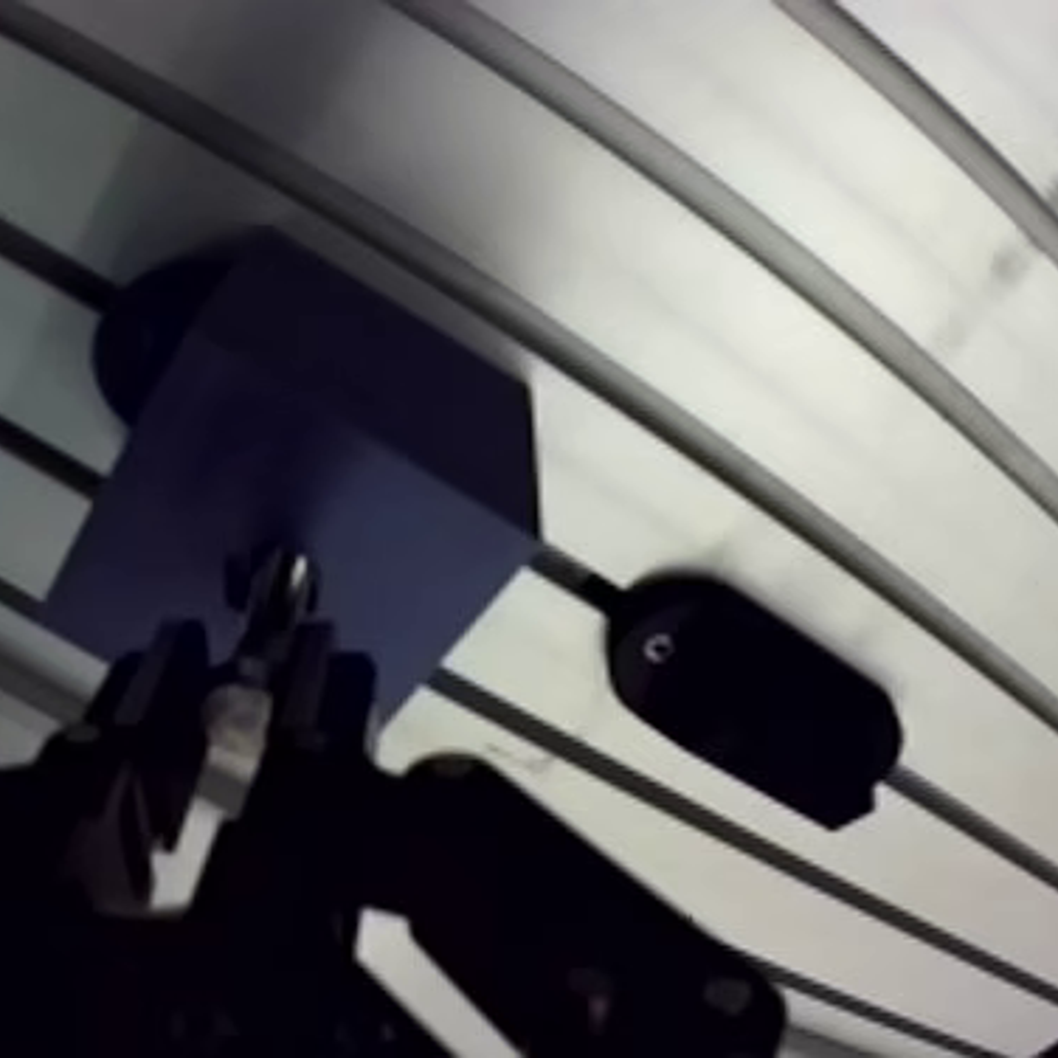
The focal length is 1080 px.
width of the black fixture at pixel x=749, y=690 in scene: 0.044 meters
